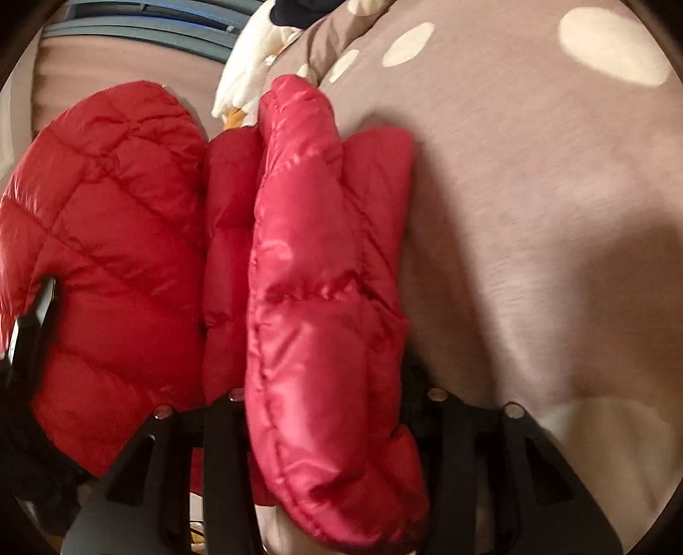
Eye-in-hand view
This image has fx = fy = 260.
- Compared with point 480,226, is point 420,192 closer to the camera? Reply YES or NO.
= NO
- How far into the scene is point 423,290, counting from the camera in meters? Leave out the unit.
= 0.111
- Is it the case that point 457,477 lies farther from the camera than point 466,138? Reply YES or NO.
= NO
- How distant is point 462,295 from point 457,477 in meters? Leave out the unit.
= 0.066
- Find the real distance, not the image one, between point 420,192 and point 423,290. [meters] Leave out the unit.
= 0.049
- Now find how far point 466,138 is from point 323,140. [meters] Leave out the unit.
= 0.066
